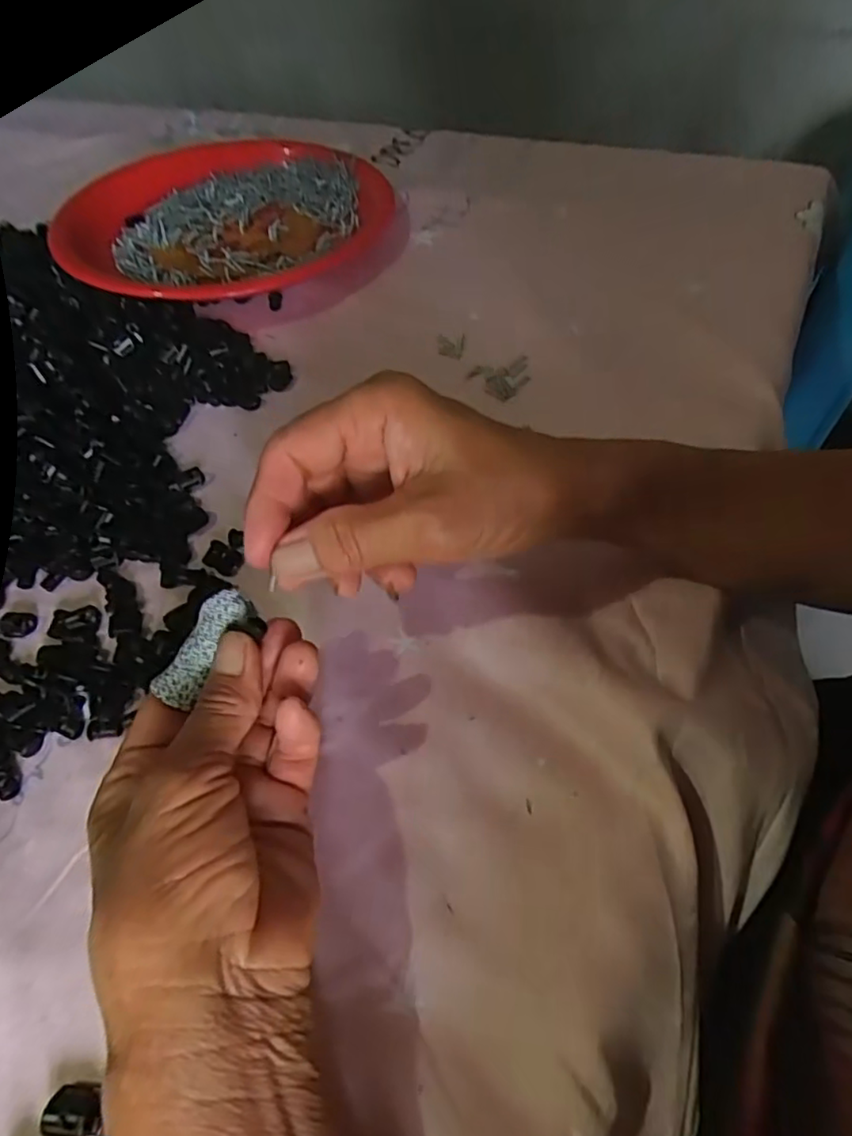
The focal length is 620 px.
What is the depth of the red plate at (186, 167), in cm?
49.8
